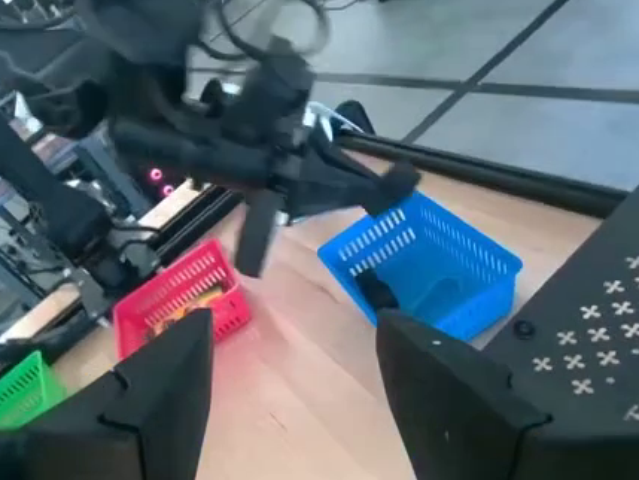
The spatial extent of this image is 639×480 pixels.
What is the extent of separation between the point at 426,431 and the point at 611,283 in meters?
0.176

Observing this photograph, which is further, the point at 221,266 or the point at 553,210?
the point at 221,266

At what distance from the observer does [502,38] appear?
8.256ft

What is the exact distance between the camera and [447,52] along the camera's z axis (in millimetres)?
2651

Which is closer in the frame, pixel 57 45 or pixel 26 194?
pixel 57 45

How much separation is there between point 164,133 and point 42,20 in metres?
0.161

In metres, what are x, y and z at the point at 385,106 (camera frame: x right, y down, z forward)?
(0.322, -0.677, 2.530)

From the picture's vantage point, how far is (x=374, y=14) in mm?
3554

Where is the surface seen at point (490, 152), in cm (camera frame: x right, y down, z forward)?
(63.6, -32.8, 192.2)

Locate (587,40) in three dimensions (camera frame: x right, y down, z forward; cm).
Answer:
(111.1, -83.2, 218.7)

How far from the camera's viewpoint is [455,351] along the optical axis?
86 millimetres

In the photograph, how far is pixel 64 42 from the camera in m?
0.349

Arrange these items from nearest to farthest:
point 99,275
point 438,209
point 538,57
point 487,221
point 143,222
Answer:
point 438,209
point 487,221
point 99,275
point 143,222
point 538,57

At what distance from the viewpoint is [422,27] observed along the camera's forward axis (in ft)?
9.923

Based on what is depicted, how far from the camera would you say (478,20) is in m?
2.776

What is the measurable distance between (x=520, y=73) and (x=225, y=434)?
221.2 centimetres

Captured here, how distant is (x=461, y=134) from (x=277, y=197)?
6.324 feet

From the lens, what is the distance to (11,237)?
2278 millimetres

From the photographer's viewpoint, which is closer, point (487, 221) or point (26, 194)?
point (487, 221)

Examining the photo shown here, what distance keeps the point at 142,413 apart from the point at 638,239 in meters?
0.242

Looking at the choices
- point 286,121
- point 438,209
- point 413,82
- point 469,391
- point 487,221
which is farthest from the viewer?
point 413,82

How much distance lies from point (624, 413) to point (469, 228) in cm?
24.0

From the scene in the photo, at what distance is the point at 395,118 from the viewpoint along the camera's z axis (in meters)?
2.401
